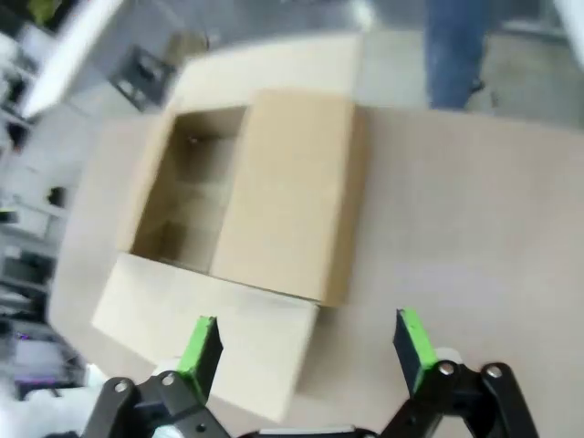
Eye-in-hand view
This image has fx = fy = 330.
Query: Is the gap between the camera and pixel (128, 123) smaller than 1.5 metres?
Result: Yes.
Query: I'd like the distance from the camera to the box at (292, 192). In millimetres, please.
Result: Approximately 356 millimetres.
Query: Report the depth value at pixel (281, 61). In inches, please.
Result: The depth is 18.0 inches.
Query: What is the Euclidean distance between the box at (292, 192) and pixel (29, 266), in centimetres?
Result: Around 255.9 centimetres, point to point.
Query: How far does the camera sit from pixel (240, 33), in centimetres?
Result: I'd estimate 192.4 centimetres.
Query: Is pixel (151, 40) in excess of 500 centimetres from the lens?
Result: No.
